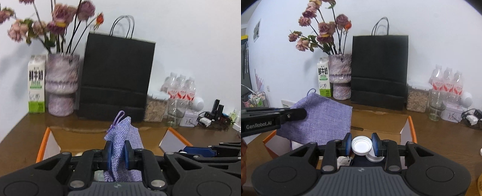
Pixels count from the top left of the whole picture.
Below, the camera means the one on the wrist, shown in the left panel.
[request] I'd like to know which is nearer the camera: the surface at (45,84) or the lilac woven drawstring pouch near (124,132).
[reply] The lilac woven drawstring pouch near (124,132) is in front.
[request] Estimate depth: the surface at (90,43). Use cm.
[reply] That's 45.8 centimeters.
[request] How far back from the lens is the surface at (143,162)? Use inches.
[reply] Close to 3.2 inches.
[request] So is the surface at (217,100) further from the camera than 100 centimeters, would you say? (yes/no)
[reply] no
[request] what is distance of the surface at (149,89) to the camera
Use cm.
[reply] 64.2 centimeters, roughly.
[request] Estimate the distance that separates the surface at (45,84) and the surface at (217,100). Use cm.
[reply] Somewhere around 95.9 centimeters.
